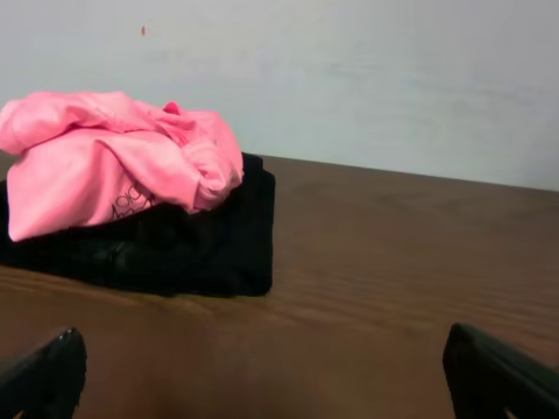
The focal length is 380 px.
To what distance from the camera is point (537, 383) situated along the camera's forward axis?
6.7cm

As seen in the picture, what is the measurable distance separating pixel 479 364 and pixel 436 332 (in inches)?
11.12

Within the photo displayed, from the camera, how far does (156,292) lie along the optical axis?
1.071 ft

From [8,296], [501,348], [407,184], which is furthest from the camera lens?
[407,184]

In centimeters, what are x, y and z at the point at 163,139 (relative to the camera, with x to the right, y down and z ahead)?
(-8.9, -5.4, 28.5)

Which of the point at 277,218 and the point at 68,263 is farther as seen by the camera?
the point at 277,218

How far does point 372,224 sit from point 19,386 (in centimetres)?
44.7

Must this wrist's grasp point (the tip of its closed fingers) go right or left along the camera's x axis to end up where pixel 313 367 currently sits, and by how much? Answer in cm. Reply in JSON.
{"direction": "right", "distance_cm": 3.2}

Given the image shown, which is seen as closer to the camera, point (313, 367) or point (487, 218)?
point (313, 367)

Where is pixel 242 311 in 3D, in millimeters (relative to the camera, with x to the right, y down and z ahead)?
(-32, 88, 327)

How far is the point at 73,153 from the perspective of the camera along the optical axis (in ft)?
0.874

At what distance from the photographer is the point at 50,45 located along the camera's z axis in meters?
0.536

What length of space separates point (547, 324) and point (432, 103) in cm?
34.5

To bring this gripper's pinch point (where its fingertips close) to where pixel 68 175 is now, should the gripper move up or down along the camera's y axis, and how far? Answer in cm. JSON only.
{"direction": "up", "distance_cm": 5.9}

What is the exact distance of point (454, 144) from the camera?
617mm

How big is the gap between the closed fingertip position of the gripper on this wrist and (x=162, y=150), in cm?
21.7

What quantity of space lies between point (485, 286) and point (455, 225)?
122 mm

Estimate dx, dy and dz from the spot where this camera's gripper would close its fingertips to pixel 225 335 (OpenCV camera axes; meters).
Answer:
(-0.037, 0.068, 0.206)

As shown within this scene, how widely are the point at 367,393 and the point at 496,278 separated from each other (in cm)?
23.1

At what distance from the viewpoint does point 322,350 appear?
304 mm

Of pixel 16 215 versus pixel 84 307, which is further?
pixel 84 307

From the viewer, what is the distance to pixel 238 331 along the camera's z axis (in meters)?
0.308

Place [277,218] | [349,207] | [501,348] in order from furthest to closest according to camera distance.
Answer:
[349,207] → [277,218] → [501,348]

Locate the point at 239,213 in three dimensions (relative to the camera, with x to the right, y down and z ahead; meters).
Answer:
(-0.044, 0.004, 0.407)

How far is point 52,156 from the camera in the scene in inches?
10.56

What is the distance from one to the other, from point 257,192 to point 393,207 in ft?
0.635

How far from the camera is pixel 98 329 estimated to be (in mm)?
287
